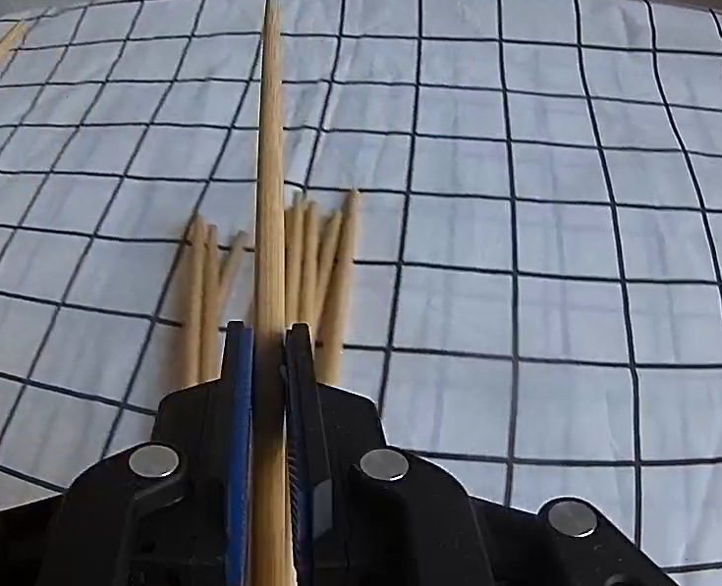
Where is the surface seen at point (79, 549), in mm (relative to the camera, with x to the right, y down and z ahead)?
(-31, 31, 61)

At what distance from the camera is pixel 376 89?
306 millimetres

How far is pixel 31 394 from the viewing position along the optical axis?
21.4 centimetres

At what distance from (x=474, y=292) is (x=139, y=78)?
0.769 feet

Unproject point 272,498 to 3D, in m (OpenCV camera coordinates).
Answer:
(-0.015, 0.039, 0.108)

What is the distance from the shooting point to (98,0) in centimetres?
36.4

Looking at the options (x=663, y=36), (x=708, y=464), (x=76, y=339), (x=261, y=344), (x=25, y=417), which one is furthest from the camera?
(x=663, y=36)

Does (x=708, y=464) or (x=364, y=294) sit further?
(x=364, y=294)

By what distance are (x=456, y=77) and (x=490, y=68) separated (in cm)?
2.2

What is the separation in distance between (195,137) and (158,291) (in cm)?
9.6

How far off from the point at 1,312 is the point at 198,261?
0.10 meters

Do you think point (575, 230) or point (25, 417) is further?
point (575, 230)

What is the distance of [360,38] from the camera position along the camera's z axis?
0.33m

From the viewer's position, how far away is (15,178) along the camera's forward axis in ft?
0.94

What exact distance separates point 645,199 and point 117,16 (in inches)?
13.54

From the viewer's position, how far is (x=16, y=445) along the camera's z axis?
20.1cm

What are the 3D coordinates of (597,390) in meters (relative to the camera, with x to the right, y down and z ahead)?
(0.087, 0.037, 0.208)

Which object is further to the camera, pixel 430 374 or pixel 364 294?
pixel 364 294

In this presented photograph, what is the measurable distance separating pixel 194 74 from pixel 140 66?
3.9 centimetres

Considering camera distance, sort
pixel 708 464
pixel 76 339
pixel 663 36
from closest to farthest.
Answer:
pixel 708 464
pixel 76 339
pixel 663 36

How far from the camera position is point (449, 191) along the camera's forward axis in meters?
0.26

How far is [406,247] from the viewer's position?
24.8cm

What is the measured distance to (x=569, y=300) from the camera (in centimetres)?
23.0
